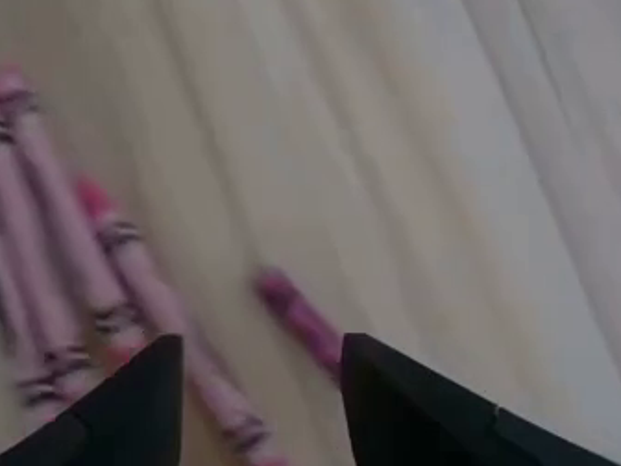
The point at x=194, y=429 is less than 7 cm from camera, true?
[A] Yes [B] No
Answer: B
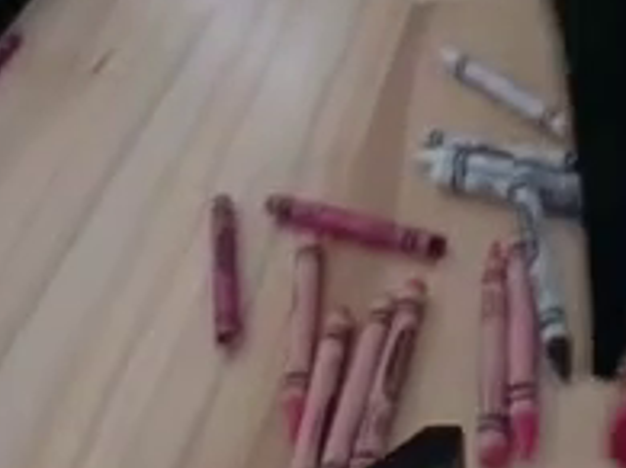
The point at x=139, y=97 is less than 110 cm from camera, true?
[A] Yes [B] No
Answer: A
